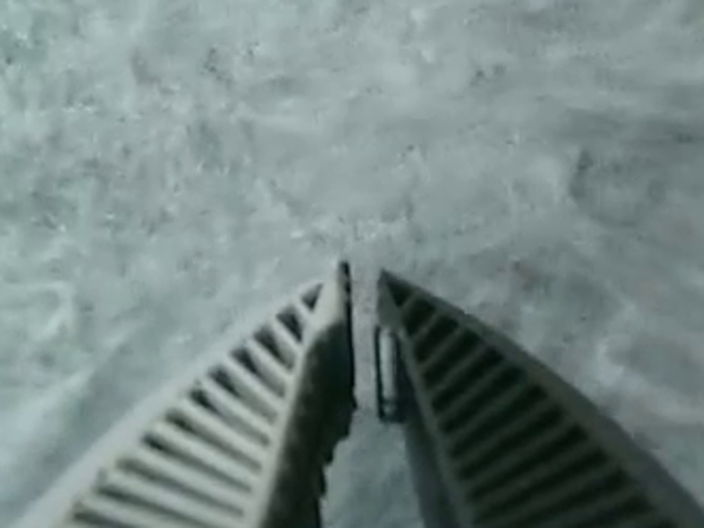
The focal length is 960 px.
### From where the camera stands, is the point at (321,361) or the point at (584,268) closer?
The point at (321,361)

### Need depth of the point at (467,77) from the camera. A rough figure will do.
0.16 m

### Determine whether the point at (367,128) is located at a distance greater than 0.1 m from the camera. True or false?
True

